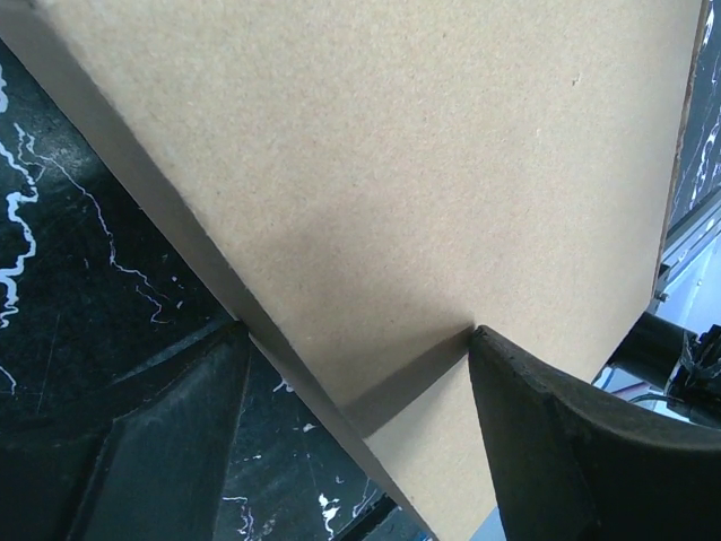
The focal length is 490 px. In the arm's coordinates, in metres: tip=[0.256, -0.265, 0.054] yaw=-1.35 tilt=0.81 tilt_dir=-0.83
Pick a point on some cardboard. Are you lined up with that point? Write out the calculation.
Cardboard: at (392, 159)
Going straight down, the gripper lands at: (357, 332)
Offset right in the image ≈ -0.005 m, ignoring height (the point only appears right of the landing spot because of the viewpoint)
Offset up in the image ≈ 0.059 m
Image right, in the arm's axes = (cos(yaw), sin(yaw)) = (cos(-1.35), sin(-1.35)) = (0.219, -0.976)
Image up, in the arm's axes = (-sin(yaw), cos(yaw)) = (0.976, 0.219)
Move = offset right × image right + offset up × image up = -0.005 × (0.219, -0.976) + 0.059 × (0.976, 0.219) = (0.056, 0.018) m
Target = tip + move = (0.256, -0.265) + (0.056, 0.018) = (0.312, -0.247) m
Distance to move = √(0.056² + 0.018²) = 0.059 m
Lined up (within 0.02 m)? 0.059 ≥ 0.02, so no
